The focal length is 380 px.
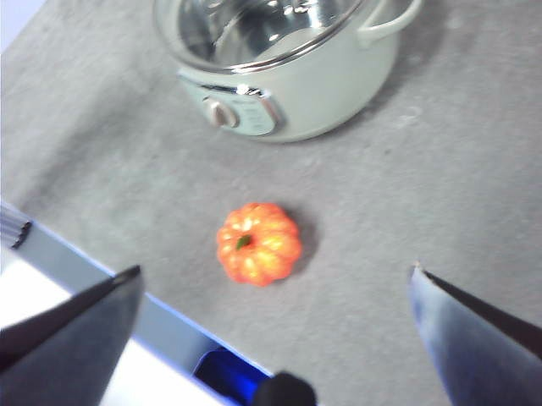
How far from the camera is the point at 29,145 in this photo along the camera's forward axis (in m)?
0.597

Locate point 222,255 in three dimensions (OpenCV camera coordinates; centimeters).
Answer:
(-5.3, 5.2, 36.7)

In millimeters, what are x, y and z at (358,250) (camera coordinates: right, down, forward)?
(80, 48, 375)

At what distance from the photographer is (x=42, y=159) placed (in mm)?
574

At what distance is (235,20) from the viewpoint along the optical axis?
48.5 centimetres

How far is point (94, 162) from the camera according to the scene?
538mm

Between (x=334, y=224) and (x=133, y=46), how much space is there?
46.1cm

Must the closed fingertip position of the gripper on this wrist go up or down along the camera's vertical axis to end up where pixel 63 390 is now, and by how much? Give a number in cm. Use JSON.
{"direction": "down", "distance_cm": 1.7}

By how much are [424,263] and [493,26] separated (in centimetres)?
28.6

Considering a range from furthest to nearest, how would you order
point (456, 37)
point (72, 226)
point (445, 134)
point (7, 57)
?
point (7, 57) → point (72, 226) → point (456, 37) → point (445, 134)

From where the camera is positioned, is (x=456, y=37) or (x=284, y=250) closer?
(x=284, y=250)

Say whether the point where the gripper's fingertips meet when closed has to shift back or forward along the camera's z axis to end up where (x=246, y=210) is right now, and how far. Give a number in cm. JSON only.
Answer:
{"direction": "forward", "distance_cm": 24.1}

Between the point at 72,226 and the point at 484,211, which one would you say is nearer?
the point at 484,211

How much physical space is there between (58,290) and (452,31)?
0.568m

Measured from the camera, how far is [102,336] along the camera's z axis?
0.333 ft

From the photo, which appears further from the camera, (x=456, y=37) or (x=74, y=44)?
(x=74, y=44)

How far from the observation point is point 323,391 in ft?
1.100

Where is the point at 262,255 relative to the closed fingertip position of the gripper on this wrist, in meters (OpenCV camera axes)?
(-0.014, 0.024, 0.216)

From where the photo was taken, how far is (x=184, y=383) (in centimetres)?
37.2

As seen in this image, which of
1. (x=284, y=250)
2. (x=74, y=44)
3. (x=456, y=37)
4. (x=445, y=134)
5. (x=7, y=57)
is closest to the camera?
(x=284, y=250)

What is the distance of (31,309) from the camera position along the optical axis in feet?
1.585

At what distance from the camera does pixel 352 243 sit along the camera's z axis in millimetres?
380

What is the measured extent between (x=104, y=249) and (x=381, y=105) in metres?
0.373

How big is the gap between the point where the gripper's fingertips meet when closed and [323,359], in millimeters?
246

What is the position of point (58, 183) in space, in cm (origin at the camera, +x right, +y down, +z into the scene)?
(-31.1, -2.6, 54.4)

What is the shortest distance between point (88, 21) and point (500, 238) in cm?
73.3

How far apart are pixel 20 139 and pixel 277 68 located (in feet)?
1.644
